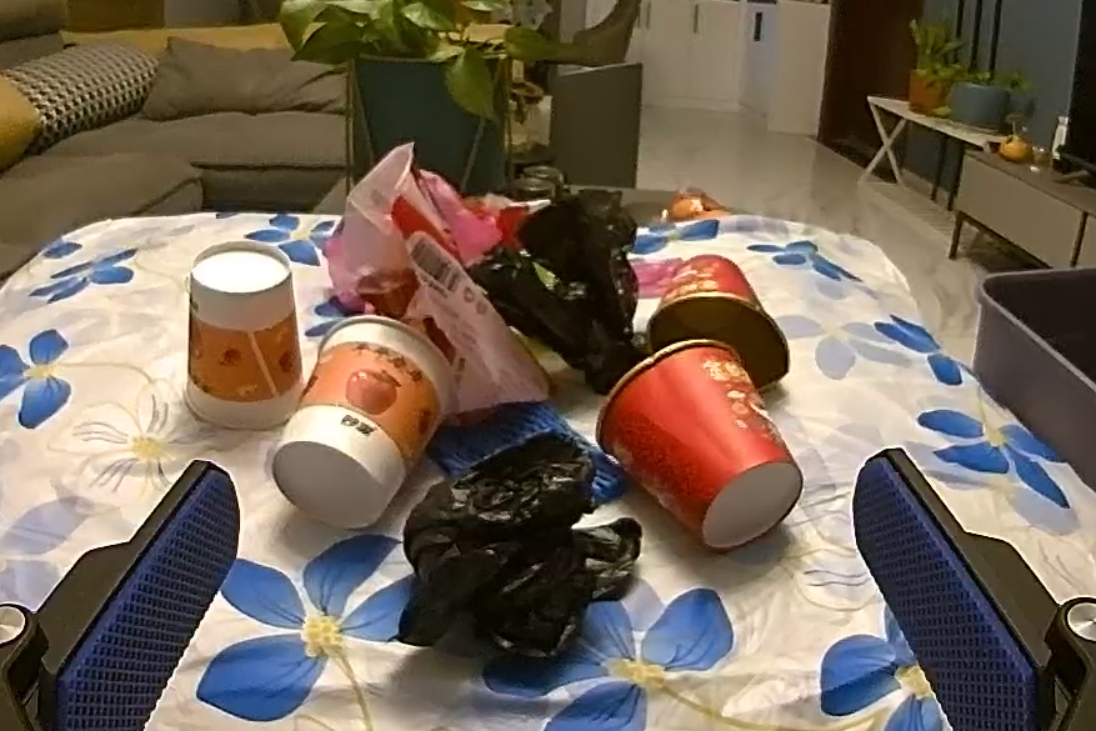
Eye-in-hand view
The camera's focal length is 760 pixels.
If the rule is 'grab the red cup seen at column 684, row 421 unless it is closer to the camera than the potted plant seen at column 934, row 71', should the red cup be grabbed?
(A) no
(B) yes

(A) no

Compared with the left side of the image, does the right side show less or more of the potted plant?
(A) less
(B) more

(B) more

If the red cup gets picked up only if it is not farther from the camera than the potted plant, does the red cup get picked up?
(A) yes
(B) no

(A) yes

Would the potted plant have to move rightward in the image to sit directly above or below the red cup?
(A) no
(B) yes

(A) no

